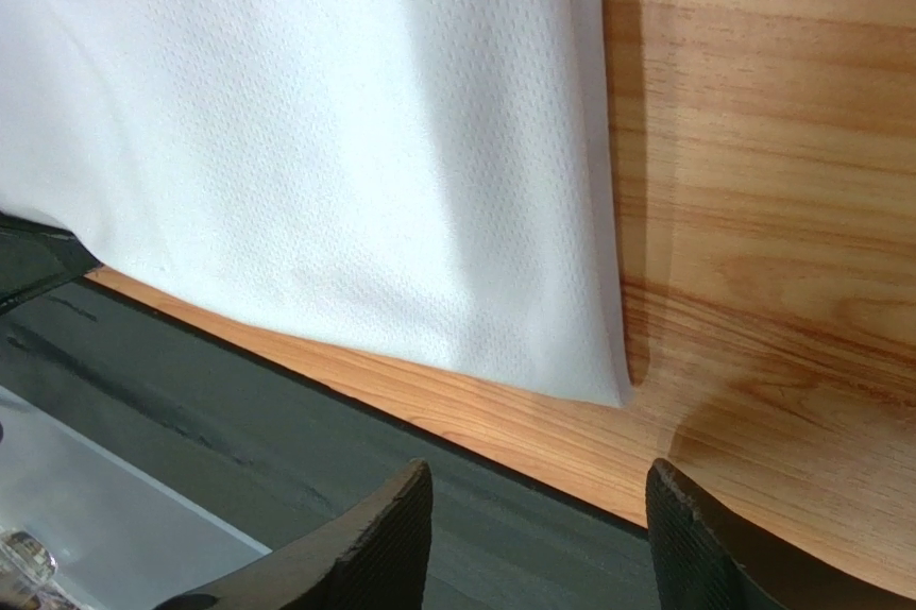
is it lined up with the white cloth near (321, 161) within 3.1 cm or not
no

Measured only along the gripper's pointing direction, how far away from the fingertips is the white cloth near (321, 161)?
Around 4.9 cm forward.

